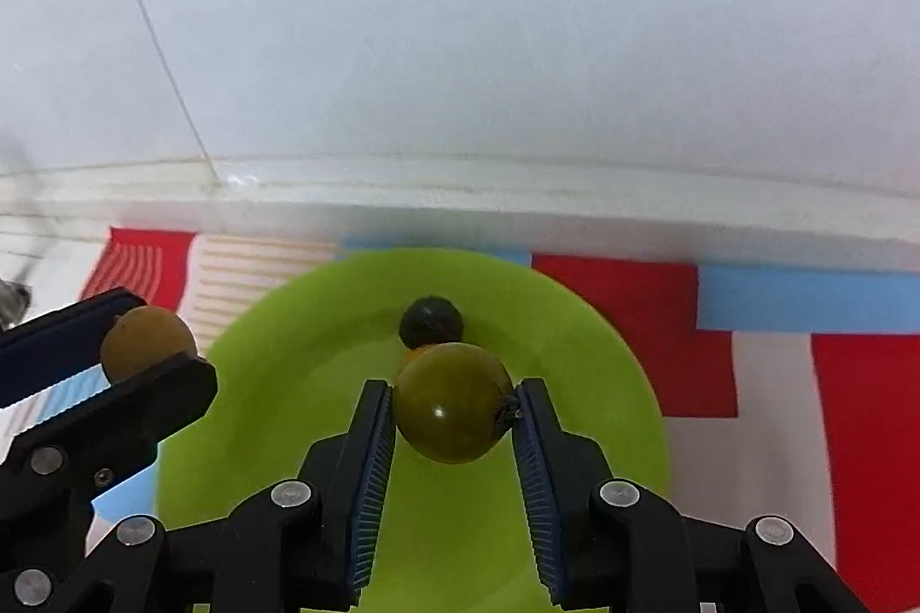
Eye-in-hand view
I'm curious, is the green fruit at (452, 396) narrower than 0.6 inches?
no
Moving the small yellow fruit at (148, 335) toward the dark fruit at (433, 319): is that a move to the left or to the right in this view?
right
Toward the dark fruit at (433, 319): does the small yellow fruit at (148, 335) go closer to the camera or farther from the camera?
farther
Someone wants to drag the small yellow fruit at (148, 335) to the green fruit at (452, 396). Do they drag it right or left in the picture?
right
